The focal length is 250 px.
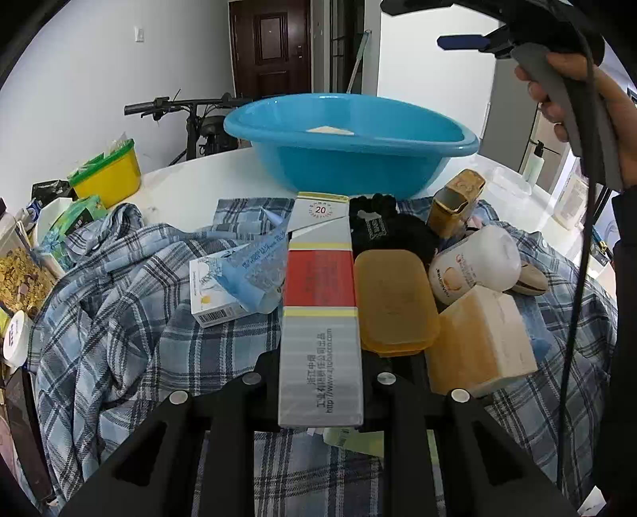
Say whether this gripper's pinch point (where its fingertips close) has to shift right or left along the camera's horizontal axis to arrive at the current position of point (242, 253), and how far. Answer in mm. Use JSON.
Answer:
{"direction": "left", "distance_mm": 49}

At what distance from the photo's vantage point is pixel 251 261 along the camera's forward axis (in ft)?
0.490

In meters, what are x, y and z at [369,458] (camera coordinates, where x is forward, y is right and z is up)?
(0.109, 0.030, -0.112)

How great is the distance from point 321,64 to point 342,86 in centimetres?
72.3

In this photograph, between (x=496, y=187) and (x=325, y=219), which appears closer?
(x=325, y=219)

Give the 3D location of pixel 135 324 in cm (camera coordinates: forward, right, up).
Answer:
(14.2, -13.5, -4.2)

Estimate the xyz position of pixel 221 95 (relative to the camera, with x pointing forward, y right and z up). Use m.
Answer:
(2.225, -1.157, 2.086)

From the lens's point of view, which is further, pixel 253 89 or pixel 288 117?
pixel 253 89

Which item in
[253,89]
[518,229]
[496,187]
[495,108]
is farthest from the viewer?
[253,89]

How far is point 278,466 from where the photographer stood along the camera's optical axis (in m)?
0.107

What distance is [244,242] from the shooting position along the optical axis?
8.34 inches

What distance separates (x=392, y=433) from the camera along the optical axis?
5.5 cm

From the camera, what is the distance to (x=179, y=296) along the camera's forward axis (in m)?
0.183

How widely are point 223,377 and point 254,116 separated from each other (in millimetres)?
352

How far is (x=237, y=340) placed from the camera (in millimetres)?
165

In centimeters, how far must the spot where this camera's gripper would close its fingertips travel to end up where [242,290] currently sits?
5.1

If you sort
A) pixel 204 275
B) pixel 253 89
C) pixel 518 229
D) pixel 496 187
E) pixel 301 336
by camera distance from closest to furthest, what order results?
1. pixel 301 336
2. pixel 204 275
3. pixel 518 229
4. pixel 496 187
5. pixel 253 89

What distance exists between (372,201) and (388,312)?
11.5cm

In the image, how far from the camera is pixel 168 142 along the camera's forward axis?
1094 millimetres

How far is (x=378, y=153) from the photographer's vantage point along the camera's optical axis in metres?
0.174

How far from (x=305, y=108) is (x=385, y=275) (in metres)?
0.402

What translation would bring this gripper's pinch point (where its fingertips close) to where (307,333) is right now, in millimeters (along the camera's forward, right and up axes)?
(-63, -3, 16)

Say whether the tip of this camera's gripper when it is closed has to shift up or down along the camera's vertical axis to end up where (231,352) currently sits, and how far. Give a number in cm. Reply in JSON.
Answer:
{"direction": "down", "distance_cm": 2.5}

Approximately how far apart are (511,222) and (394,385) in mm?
348

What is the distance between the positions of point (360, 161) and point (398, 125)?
0.267m

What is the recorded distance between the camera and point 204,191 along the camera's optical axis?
0.311 metres

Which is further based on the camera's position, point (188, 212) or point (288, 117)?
point (288, 117)
